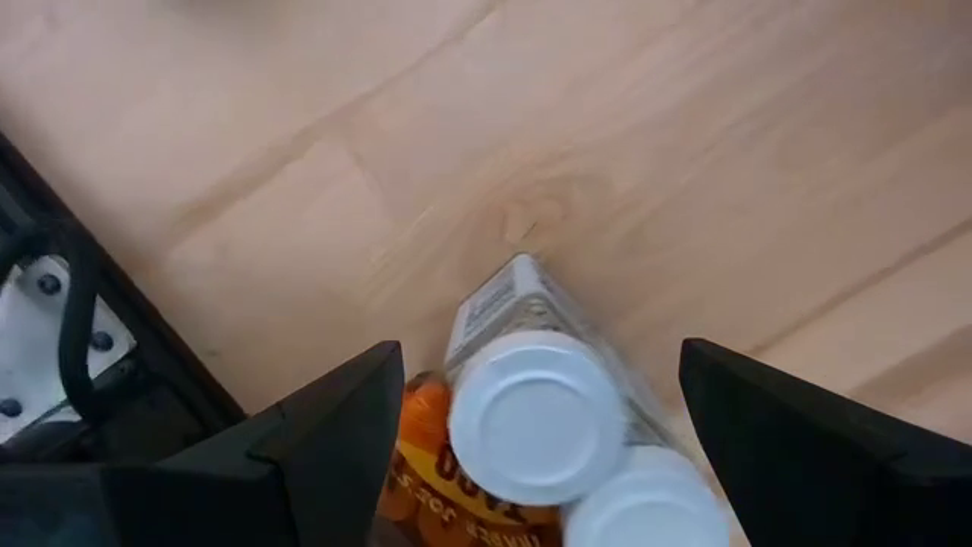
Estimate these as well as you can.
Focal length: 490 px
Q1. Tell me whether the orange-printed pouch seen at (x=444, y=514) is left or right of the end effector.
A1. The orange-printed pouch seen at (x=444, y=514)? left.

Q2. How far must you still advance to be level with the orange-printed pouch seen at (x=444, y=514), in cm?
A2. That'd be 0.9cm.

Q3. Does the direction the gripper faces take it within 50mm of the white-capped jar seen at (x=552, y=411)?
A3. yes

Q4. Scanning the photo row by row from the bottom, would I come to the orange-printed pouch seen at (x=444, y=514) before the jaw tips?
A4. Yes.

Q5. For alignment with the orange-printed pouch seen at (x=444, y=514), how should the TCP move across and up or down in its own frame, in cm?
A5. Go 2.3cm left and 5.3cm down.

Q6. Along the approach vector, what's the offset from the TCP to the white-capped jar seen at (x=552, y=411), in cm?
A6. Approximately 0.9cm.

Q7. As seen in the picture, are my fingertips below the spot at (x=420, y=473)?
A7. No.

